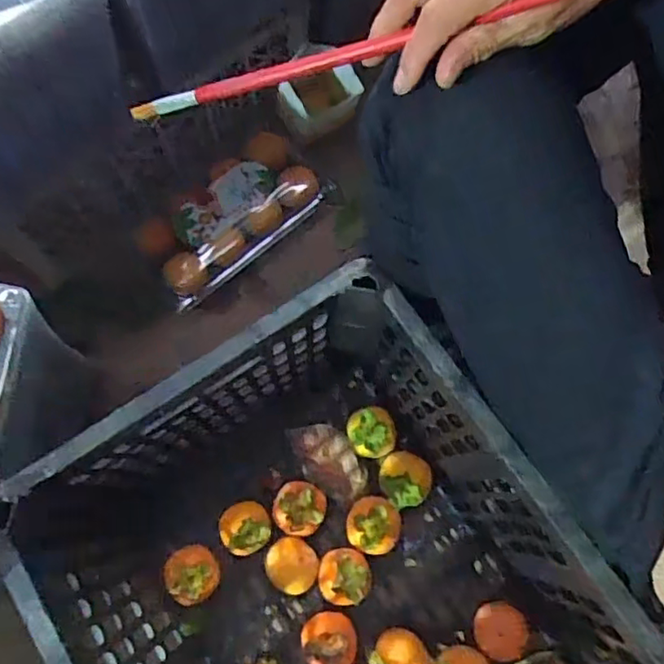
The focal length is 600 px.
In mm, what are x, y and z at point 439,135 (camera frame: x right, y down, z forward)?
(64, -117, 360)

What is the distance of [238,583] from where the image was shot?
0.665 m

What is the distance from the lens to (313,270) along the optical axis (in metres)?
0.783

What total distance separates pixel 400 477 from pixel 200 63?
0.487 meters

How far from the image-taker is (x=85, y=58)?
51.8cm

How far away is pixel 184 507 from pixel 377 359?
269mm

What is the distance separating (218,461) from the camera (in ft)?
2.218

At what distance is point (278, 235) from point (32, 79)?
32.7 centimetres

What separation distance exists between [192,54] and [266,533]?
0.501 m

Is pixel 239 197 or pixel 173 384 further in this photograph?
pixel 239 197

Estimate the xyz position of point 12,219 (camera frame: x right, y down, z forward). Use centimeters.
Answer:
(-33.7, -11.9, 62.4)

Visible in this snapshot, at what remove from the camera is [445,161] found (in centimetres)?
37.5

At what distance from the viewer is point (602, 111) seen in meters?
0.782

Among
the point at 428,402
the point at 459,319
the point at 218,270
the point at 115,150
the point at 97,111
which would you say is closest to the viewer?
the point at 459,319

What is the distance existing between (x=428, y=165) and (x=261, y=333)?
0.567 feet

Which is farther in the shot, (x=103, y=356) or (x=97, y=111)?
(x=103, y=356)

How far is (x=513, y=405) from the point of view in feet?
1.384

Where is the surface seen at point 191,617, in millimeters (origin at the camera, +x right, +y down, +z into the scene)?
(-148, 302, 624)

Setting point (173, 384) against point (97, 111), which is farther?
point (97, 111)

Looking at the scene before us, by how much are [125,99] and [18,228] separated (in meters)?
0.183

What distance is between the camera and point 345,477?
683 mm

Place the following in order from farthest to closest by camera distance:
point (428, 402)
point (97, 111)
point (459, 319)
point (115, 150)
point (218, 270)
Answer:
point (218, 270), point (115, 150), point (97, 111), point (428, 402), point (459, 319)

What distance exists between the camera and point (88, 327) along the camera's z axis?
2.240ft
